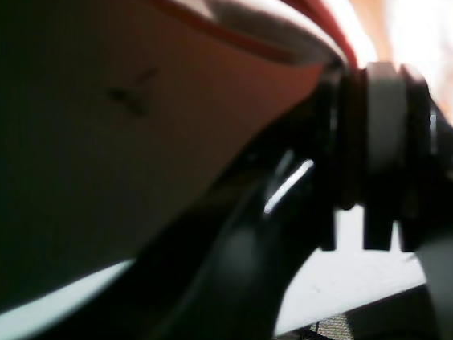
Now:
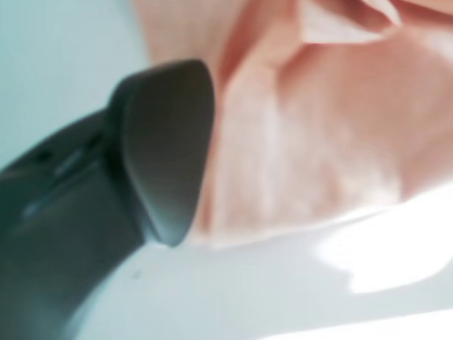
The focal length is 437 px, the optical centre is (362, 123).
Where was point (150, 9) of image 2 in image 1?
out of view
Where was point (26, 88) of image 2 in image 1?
out of view
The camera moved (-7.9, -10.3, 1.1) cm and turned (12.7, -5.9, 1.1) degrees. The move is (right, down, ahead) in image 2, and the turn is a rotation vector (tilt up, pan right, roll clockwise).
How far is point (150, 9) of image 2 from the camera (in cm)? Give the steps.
Same point in image 1: out of view, so can't triangulate
Estimated depth ~ 21.3 cm
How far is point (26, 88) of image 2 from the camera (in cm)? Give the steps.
Same point in image 1: out of view, so can't triangulate
Estimated depth ~ 20.7 cm
